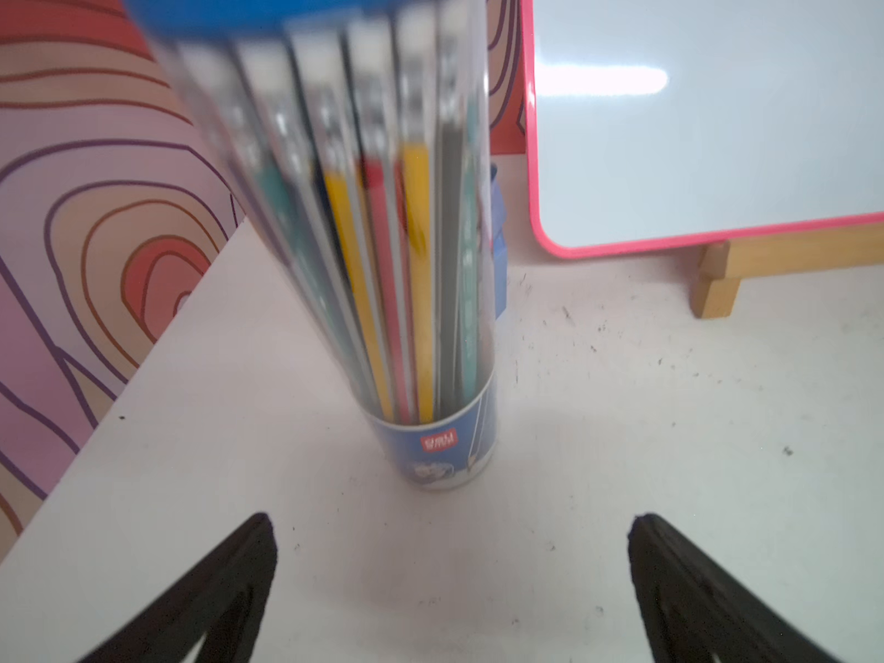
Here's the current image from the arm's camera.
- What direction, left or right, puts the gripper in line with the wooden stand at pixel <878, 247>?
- The wooden stand at pixel <878, 247> lies to the gripper's right.
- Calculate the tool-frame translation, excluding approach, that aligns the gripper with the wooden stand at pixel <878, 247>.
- In the gripper frame, pointing the fingers straight at the wooden stand at pixel <878, 247> calls for a shift of 0.224 m right and 0.035 m up.
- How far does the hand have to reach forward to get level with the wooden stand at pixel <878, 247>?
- Projected onto the approach axis, the distance from the fingertips to the wooden stand at pixel <878, 247> comes to 0.128 m.
